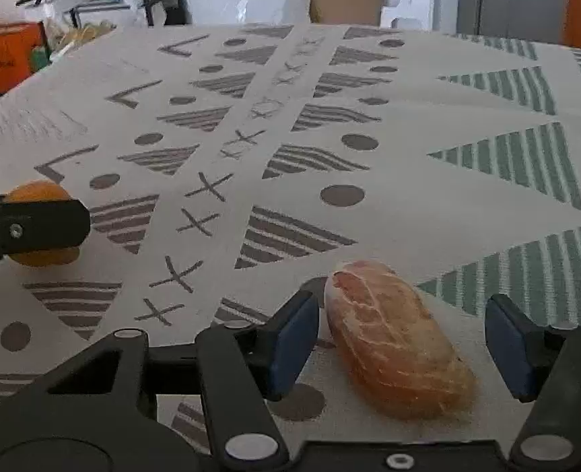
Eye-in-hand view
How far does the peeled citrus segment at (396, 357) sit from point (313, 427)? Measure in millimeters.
Roughly 36 mm
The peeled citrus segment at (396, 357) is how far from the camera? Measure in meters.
Roughly 0.141 m
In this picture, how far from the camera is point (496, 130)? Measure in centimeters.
Roughly 24.7 cm
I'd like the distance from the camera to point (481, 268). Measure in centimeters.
Roughly 18.3 cm
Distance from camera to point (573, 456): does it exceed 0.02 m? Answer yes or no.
Yes
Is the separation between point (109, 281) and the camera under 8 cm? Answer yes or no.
No
